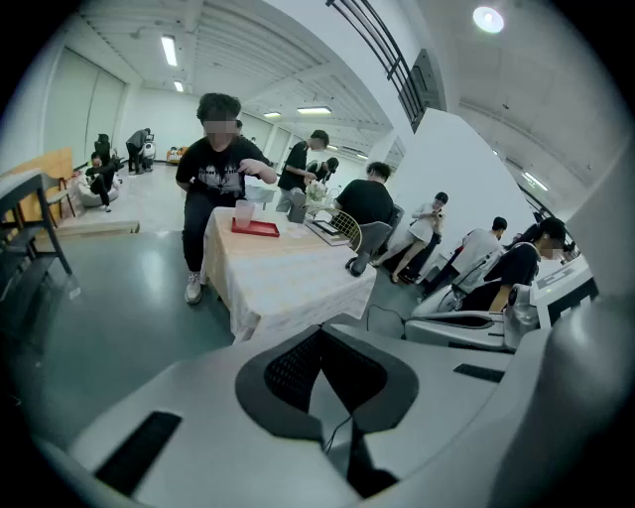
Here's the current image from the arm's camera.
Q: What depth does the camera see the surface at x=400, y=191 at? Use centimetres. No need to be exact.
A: ~297 centimetres.
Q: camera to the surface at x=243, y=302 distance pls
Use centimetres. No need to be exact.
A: ~32 centimetres.
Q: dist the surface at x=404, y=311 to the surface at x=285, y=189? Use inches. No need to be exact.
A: ~85 inches.
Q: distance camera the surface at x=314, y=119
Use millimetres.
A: ~3771 millimetres.
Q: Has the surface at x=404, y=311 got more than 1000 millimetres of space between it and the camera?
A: Yes.
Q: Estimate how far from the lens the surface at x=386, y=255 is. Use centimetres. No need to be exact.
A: ~231 centimetres.
